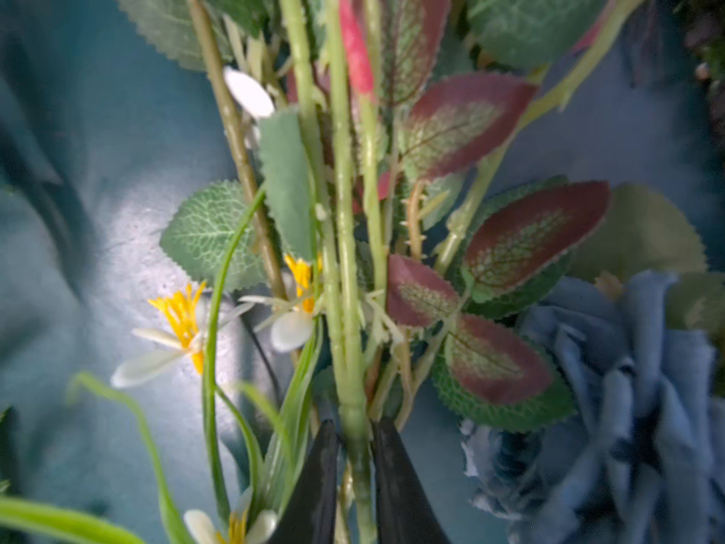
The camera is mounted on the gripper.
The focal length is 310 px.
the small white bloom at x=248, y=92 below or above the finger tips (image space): above
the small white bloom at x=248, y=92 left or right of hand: left
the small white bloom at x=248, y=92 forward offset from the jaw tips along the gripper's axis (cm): 2.0
